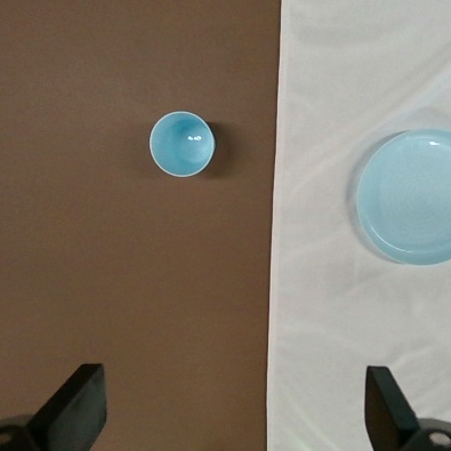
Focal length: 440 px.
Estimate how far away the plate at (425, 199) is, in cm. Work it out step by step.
True size ≈ 18.5 cm
Opposite edges: (425, 129), (425, 264)
Size in the image = 264 − 129 = 135 px
Distance from the camera = focal length × true size ÷ size in the image = 440 × 18.5 ÷ 135 = 60.3 cm
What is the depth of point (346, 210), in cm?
61.2
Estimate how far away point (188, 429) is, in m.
0.680
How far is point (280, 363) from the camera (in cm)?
65.7
